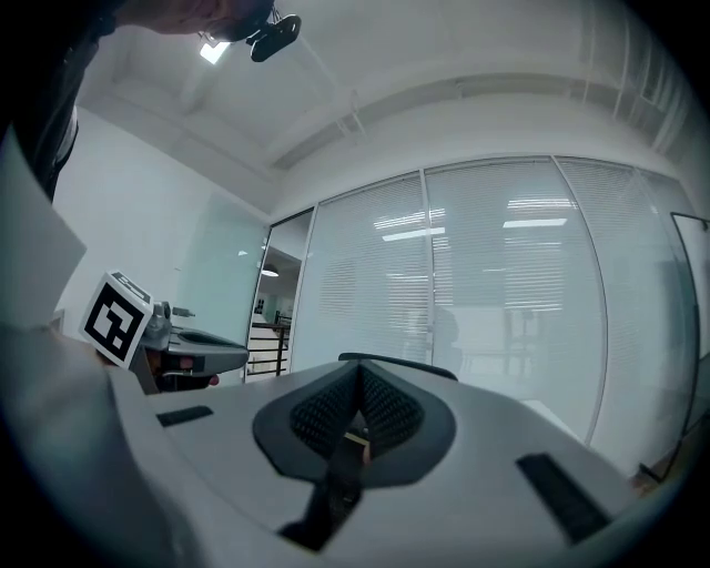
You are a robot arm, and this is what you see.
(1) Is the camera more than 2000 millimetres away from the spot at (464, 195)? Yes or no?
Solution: no
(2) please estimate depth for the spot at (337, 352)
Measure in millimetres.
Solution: Its depth is about 1120 millimetres.
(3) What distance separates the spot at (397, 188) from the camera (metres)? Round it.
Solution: About 1.24 metres from the camera.
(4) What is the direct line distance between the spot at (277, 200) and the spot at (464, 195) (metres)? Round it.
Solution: The distance is about 2.41 metres.
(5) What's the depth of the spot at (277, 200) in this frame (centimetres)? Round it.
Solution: I'd estimate 226 centimetres.
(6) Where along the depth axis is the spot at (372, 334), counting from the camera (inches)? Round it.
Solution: Close to 41 inches.
